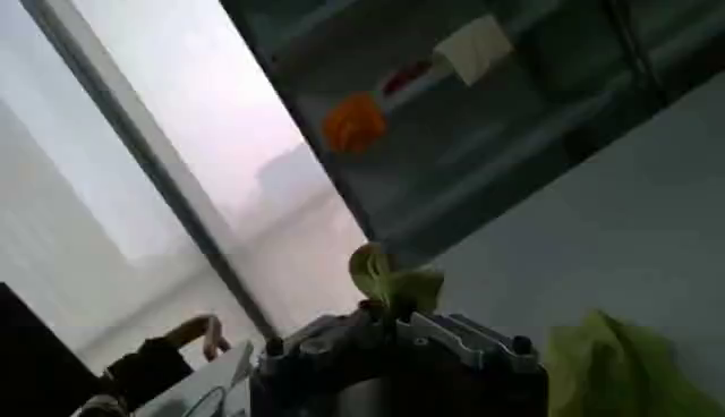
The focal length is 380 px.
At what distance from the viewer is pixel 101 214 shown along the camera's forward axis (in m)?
1.714

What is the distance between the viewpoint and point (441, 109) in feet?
4.949

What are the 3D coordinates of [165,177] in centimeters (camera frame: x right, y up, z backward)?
(-90.1, 16.3, -169.4)

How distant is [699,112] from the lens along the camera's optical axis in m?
0.586

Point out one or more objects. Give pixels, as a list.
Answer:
- pinched tuft (391, 278)

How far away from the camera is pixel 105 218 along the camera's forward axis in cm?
171.8

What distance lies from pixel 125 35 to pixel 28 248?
1.068 metres

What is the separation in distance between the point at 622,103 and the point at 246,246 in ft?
5.395

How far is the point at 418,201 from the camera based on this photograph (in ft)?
4.391

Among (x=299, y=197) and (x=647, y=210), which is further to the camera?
(x=299, y=197)

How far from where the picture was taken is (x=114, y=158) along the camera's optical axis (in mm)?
1676

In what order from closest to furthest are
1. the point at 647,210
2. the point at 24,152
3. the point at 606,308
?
1. the point at 606,308
2. the point at 647,210
3. the point at 24,152

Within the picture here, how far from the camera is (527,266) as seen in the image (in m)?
0.481

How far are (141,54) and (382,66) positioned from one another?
1040mm

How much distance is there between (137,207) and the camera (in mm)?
1721

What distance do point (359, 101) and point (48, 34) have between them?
1.423 m

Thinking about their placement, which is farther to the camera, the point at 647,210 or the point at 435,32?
the point at 435,32

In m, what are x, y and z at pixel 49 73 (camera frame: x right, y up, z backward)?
(-1.345, 0.599, -1.587)
